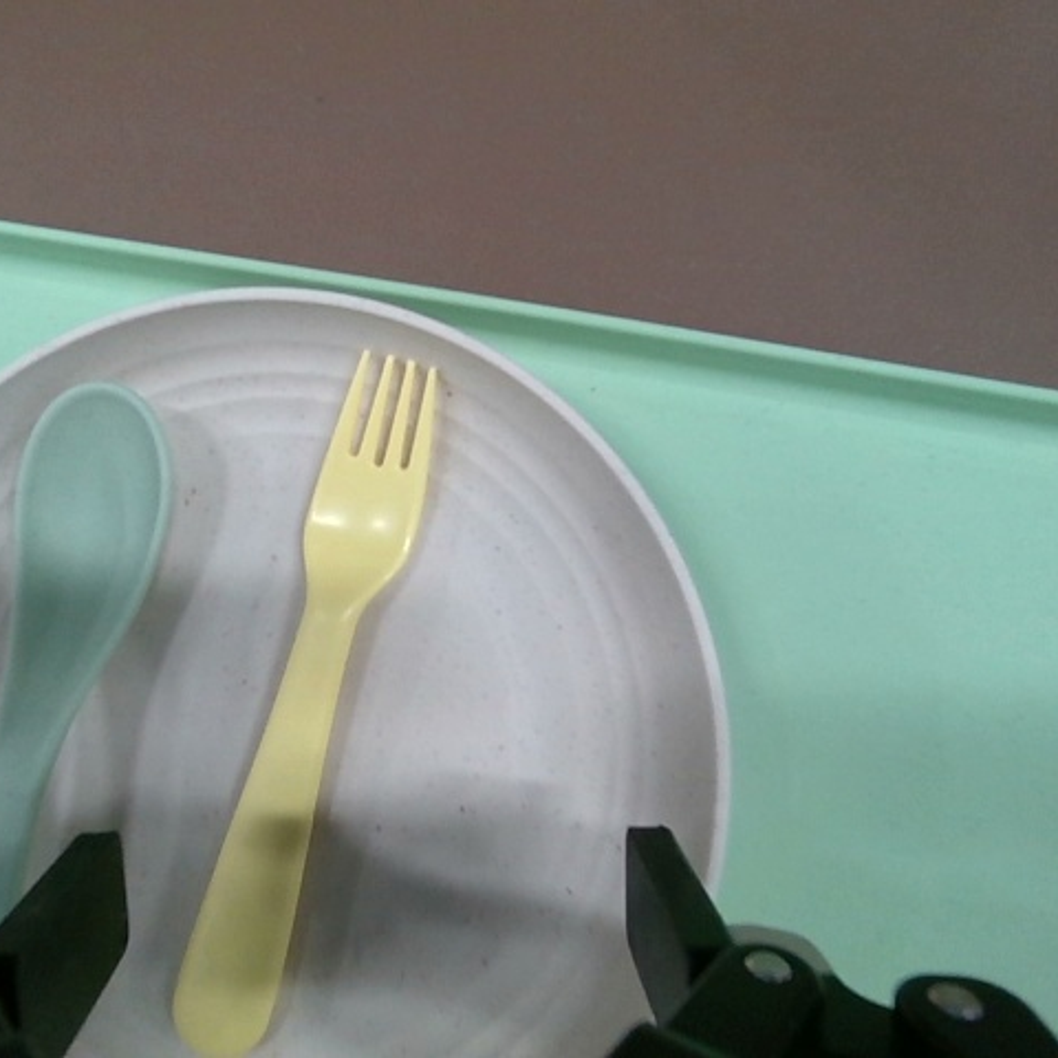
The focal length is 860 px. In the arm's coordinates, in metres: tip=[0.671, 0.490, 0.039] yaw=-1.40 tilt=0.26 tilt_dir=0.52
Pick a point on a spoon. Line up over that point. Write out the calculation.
Spoon: at (98, 479)
Spot straight below the gripper: (395, 815)
Gap right in the image ~ -0.064 m
Gap up in the image ~ 0.075 m
Image right, in the arm's axes = (cos(yaw), sin(yaw)) = (cos(-1.40), sin(-1.40)) = (0.170, -0.985)
Image up, in the arm's axes = (-sin(yaw), cos(yaw)) = (0.985, 0.170)
Move = gap right * image right + gap up * image up = -0.064 * (0.170, -0.985) + 0.075 * (0.985, 0.170) = (0.063, 0.076) m
New position = tip + move = (0.671, 0.490) + (0.063, 0.076) = (0.734, 0.566) m
Distance to move = sqrt(0.063**2 + 0.076**2) = 0.099 m
Lined up already (within 0.02 m)? 0.099 >= 0.02, so no
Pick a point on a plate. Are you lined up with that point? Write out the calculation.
Plate: at (532, 710)
Spot straight below the gripper: (395, 815)
Gap right in the image ~ 0.031 m
Gap up in the image ~ 0.022 m
Image right, in the arm's axes = (cos(yaw), sin(yaw)) = (cos(-1.40), sin(-1.40)) = (0.170, -0.985)
Image up, in the arm's axes = (-sin(yaw), cos(yaw)) = (0.985, 0.170)
Move = gap right * image right + gap up * image up = 0.031 * (0.170, -0.985) + 0.022 * (0.985, 0.170) = (0.027, -0.027) m
New position = tip + move = (0.671, 0.490) + (0.027, -0.027) = (0.698, 0.463) m
Distance to move = sqrt(0.027**2 + (-0.027)**2) = 0.038 m
Lined up (within 0.02 m)? 0.038 >= 0.02, so no
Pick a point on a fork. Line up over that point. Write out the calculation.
Fork: at (366, 505)
Spot straight below the gripper: (395, 815)
Gap right in the image ~ -0.004 m
Gap up in the image ~ 0.069 m
Image right, in the arm's axes = (cos(yaw), sin(yaw)) = (cos(-1.40), sin(-1.40)) = (0.170, -0.985)
Image up, in the arm's axes = (-sin(yaw), cos(yaw)) = (0.985, 0.170)
Move = gap right * image right + gap up * image up = -0.004 * (0.170, -0.985) + 0.069 * (0.985, 0.170) = (0.067, 0.016) m
New position = tip + move = (0.671, 0.490) + (0.067, 0.016) = (0.738, 0.506) m
Distance to move = sqrt(0.067**2 + 0.016**2) = 0.069 m
Lined up already (within 0.02 m)? 0.069 >= 0.02, so no
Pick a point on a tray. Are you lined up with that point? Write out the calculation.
Tray: at (904, 545)
Spot straight below the gripper: (395, 815)
Gap right in the image ~ 0.118 m
Gap up in the image ~ 0.059 m
Image right, in the arm's axes = (cos(yaw), sin(yaw)) = (cos(-1.40), sin(-1.40)) = (0.170, -0.985)
Image up, in the arm's axes = (-sin(yaw), cos(yaw)) = (0.985, 0.170)
Move = gap right * image right + gap up * image up = 0.118 * (0.170, -0.985) + 0.059 * (0.985, 0.170) = (0.078, -0.106) m
New position = tip + move = (0.671, 0.490) + (0.078, -0.106) = (0.749, 0.384) m
Distance to move = sqrt(0.078**2 + (-0.106)**2) = 0.132 m
Lined up (within 0.02 m)? 0.132 >= 0.02, so no
